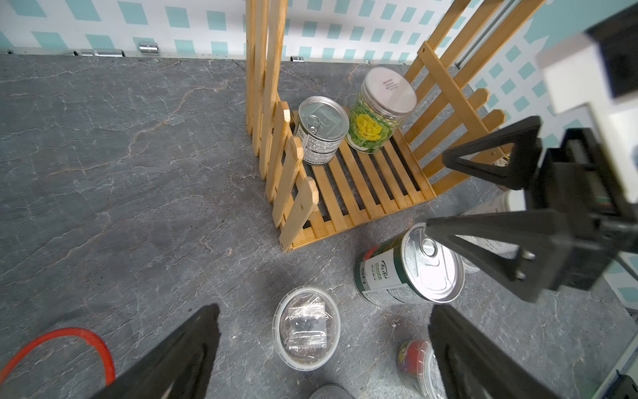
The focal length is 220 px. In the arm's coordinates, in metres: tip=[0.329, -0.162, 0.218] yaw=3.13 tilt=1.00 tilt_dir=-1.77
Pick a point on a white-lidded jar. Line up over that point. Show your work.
White-lidded jar: at (382, 110)
Spot straight below the gripper: (281, 321)
Error right in the picture ≈ 0.111 m
Error up in the picture ≈ 0.241 m
Picture right, in the arm's axes = (cos(yaw), sin(yaw)) = (cos(3.13), sin(3.13)) = (-1.000, 0.012)
Picture up, in the arm's axes = (-sin(yaw), cos(yaw)) = (-0.012, -1.000)
Move = error right * picture right + error up * picture up = 0.111 * (-1.000, 0.012) + 0.241 * (-0.012, -1.000) = (-0.114, -0.240) m
Target = tip + move = (0.329, -0.162) + (-0.114, -0.240) = (0.215, -0.402) m
Distance to move = sqrt((-0.114)^2 + (-0.240)^2) = 0.266 m
Lined up before the move (within 0.02 m)? 0.266 >= 0.02, so no
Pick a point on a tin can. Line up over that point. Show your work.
Tin can: at (319, 133)
Spot straight below the gripper: (281, 321)
Error right in the picture ≈ 0.030 m
Error up in the picture ≈ 0.210 m
Picture right, in the arm's axes = (cos(yaw), sin(yaw)) = (cos(3.13), sin(3.13)) = (-1.000, 0.012)
Picture up, in the arm's axes = (-sin(yaw), cos(yaw)) = (-0.012, -1.000)
Move = error right * picture right + error up * picture up = 0.030 * (-1.000, 0.012) + 0.210 * (-0.012, -1.000) = (-0.033, -0.210) m
Target = tip + move = (0.329, -0.162) + (-0.033, -0.210) = (0.296, -0.372) m
Distance to move = sqrt((-0.033)^2 + (-0.210)^2) = 0.213 m
Lined up before the move (within 0.02 m)? 0.213 >= 0.02, so no
